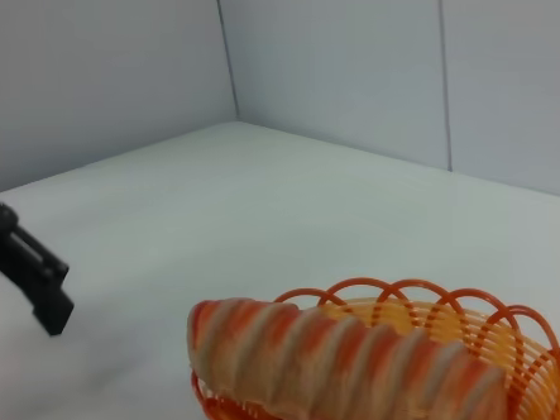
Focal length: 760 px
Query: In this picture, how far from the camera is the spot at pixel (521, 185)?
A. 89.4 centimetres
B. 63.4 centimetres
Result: B
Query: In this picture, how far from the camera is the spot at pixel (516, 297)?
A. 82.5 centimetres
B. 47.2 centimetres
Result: B
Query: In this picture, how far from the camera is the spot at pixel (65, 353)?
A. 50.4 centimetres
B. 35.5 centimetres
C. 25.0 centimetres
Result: A
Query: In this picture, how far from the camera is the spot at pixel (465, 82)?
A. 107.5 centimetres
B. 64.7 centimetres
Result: B
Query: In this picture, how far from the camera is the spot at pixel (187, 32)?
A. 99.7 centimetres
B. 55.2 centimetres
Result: A
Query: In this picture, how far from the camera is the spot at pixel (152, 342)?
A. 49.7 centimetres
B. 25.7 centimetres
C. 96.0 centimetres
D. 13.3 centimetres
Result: A
